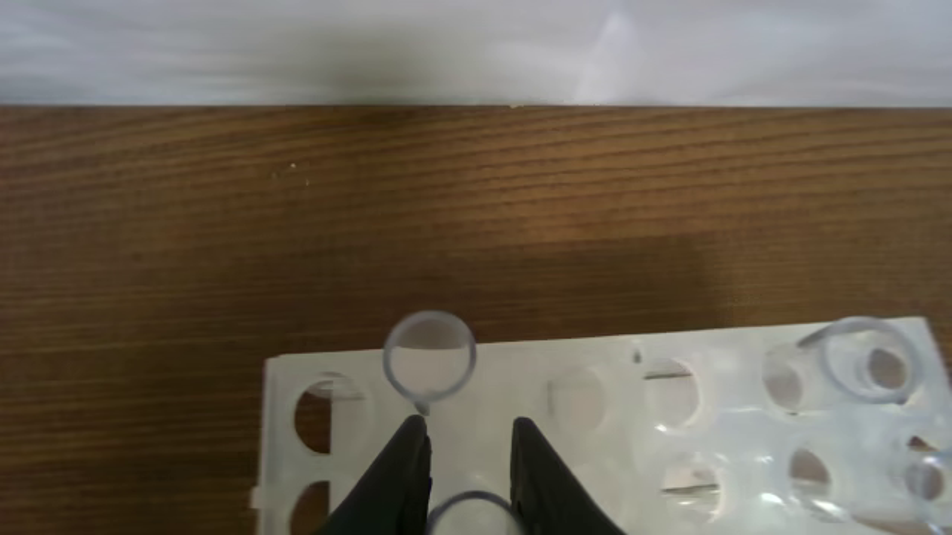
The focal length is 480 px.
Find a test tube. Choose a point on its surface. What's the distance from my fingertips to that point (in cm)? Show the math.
Where the fingertips would meet: at (467, 446), depth: about 9.7 cm
Test tube: at (851, 364), depth: about 13.4 cm
Ahead = object depth - fingertip depth = 13.4 - 9.7 = 3.7 cm
Right of the fingertips: about 10.8 cm
Down from the fingertips: about -0.9 cm
Total distance = sqrt(ahead^2 + right^2 + down^2) = sqrt(3.7^2 + 10.8^2 + (-0.9)^2) = 11.5 cm
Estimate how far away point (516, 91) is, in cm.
25.8
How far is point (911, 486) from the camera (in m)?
0.127
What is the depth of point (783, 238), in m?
0.249
